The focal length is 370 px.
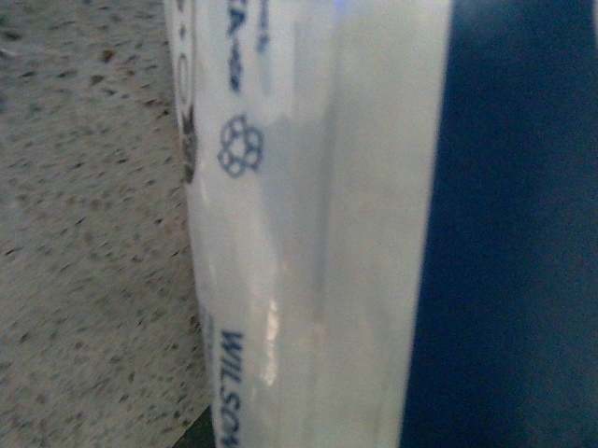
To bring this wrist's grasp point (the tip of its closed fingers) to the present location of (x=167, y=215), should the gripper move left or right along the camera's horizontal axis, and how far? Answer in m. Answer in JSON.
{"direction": "left", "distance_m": 0.041}

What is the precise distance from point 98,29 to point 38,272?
0.054m

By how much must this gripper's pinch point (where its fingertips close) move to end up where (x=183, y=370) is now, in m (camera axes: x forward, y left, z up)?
(0.006, 0.041, -0.018)

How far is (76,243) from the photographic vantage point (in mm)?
84

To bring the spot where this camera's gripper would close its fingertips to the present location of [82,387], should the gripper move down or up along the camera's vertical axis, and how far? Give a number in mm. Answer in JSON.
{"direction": "down", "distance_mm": 17}

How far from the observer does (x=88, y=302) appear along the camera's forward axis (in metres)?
0.088

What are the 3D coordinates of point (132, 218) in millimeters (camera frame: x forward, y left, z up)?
(90, 40, 2)

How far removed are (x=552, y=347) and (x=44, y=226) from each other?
0.301ft

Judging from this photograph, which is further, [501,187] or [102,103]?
[102,103]

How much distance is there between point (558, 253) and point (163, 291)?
0.089 m

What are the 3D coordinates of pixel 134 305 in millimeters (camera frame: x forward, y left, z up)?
(95, 42, -20)

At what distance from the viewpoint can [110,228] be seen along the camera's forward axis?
0.088 meters

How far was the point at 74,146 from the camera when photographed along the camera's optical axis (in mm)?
80

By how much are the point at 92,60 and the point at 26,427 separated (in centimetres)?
8.6

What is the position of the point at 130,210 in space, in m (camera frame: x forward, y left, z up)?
(0.089, 0.041, 0.004)

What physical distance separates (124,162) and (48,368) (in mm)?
52

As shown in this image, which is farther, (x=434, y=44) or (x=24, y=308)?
(x=24, y=308)

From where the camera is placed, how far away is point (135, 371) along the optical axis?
0.098m

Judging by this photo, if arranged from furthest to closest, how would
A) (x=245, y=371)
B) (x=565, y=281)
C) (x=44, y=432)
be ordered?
1. (x=44, y=432)
2. (x=245, y=371)
3. (x=565, y=281)

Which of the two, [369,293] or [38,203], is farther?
[38,203]

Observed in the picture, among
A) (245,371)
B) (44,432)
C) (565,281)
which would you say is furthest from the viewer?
(44,432)

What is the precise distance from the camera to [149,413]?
0.337 ft

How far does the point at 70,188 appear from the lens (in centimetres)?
8.1

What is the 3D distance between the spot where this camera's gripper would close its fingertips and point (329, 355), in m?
0.057

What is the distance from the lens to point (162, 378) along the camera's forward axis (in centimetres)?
10.3

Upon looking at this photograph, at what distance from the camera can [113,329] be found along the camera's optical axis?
9.3 cm

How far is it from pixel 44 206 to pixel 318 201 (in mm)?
68
